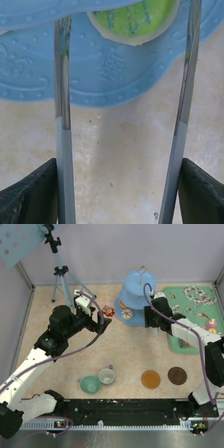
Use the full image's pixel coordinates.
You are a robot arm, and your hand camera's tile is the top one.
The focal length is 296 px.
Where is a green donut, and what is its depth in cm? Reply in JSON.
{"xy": [135, 16], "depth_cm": 20.3}
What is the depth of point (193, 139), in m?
0.24
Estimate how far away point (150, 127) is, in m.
0.24
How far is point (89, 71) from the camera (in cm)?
22.6
